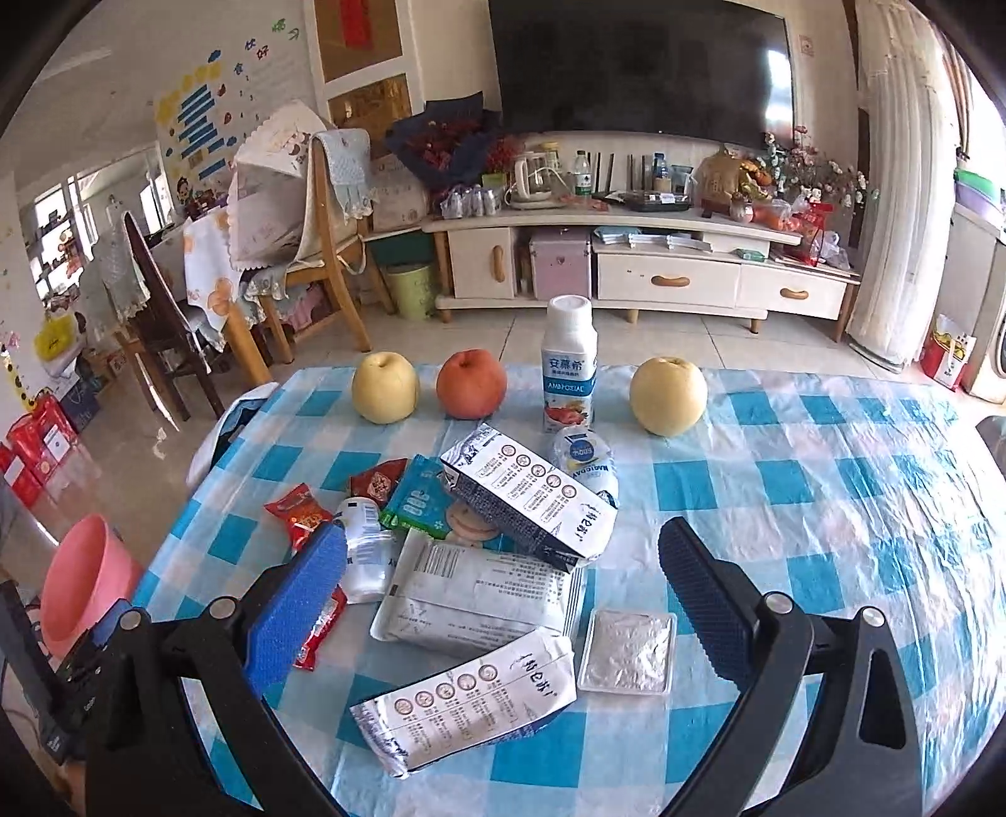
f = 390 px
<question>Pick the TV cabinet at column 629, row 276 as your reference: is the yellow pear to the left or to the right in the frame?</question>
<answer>Left.</answer>
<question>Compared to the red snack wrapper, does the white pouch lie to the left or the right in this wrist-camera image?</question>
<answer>Right.</answer>
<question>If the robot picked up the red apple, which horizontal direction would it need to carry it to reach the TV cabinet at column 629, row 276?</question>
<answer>Right.</answer>
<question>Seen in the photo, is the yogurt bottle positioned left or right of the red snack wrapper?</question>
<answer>Right.</answer>
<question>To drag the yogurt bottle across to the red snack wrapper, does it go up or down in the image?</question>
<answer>Down.</answer>
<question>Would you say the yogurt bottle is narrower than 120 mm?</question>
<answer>Yes.</answer>
